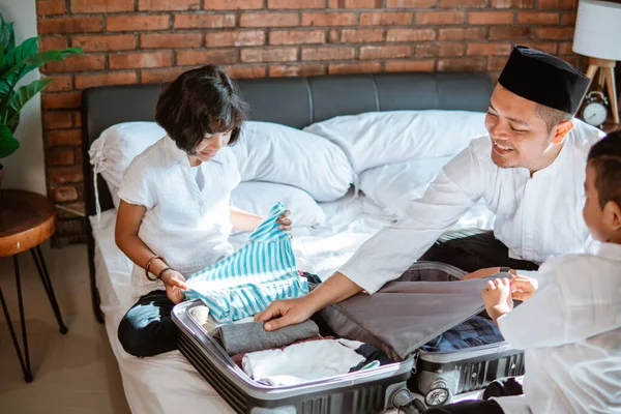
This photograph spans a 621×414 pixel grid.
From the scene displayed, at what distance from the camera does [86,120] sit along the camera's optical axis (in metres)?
2.78

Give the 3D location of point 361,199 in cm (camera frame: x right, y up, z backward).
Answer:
(19, 3, -293)

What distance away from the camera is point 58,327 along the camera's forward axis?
275 cm

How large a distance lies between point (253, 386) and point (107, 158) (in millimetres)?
1339

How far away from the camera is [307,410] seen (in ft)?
5.00

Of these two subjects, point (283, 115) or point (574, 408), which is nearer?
point (574, 408)

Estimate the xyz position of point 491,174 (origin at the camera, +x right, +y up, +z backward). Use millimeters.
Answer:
(456, 82, -2016)

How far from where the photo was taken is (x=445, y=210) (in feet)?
6.43

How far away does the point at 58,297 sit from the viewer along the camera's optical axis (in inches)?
115

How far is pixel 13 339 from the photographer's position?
2.44 m

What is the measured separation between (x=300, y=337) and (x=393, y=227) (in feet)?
1.29

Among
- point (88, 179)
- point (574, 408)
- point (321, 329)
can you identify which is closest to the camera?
point (574, 408)

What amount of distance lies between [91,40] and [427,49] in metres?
1.43

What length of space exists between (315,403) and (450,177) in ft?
2.39

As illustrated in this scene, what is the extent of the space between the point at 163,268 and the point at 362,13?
66.8 inches

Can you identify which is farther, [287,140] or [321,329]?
[287,140]

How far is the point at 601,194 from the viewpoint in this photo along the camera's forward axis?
1.35 m

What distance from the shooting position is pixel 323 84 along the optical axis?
3.17 m

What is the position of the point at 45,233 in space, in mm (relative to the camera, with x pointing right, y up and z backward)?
(-831, -83, -2498)

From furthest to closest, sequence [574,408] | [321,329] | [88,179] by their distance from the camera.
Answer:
[88,179]
[321,329]
[574,408]

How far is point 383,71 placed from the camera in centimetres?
342

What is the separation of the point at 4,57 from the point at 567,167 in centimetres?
175
